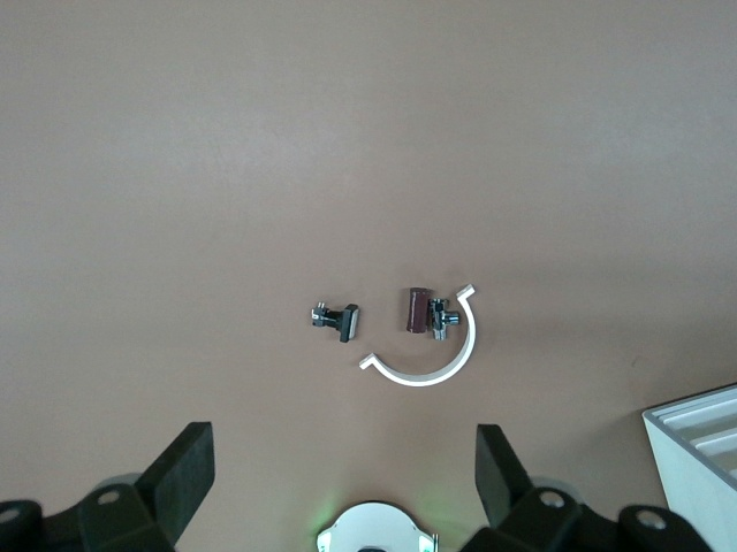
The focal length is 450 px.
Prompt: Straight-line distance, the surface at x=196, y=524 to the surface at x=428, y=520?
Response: 38.6 cm

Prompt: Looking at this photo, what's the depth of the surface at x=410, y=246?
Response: 63.4 cm

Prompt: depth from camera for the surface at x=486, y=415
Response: 67.7 cm

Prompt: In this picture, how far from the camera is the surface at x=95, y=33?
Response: 60.0 cm

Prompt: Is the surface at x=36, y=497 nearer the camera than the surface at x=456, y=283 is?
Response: no

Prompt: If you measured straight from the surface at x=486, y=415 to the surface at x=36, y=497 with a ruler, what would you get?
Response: 75.5 cm

